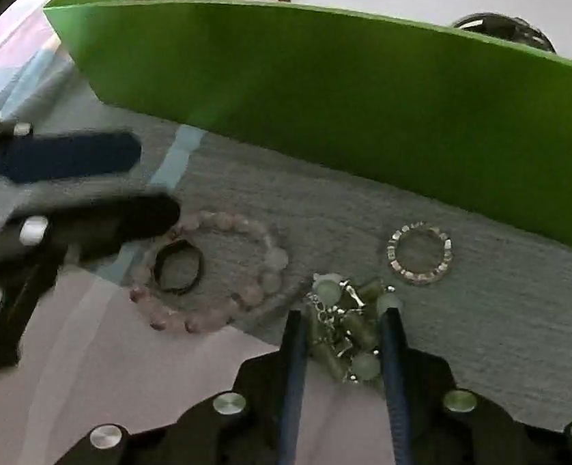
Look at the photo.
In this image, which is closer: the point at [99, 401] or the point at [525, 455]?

the point at [525, 455]

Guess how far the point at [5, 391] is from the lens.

approximately 14.7 cm

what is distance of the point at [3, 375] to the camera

approximately 15.1 cm

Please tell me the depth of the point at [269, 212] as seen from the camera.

approximately 15.9 cm

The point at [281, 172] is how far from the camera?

approximately 16.7 cm

